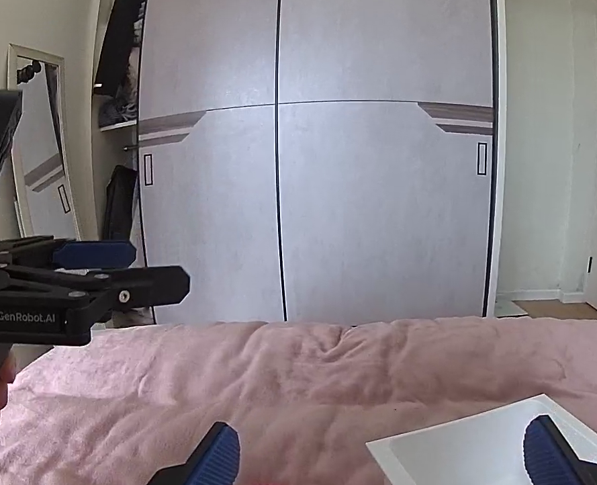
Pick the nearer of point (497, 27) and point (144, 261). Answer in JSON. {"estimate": "point (497, 27)"}
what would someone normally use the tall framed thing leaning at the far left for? it's a mirror, so it's for checking how you look.
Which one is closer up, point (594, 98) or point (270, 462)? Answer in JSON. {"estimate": "point (270, 462)"}
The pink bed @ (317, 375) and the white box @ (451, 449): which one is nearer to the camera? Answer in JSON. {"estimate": "white box"}
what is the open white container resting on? it's sitting on the fluffy pink cover.
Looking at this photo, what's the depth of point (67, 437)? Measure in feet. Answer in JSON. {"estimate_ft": 1.3}
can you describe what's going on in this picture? it's a room with a soft pink cover spread across the foreground and a big pale sliding-door wardrobe behind it. a black gripper with blue pads comes in from the left, and two more blue-padded fingers show at the bottom edge. there's also a mirror on the left and an open white container at the lower right.
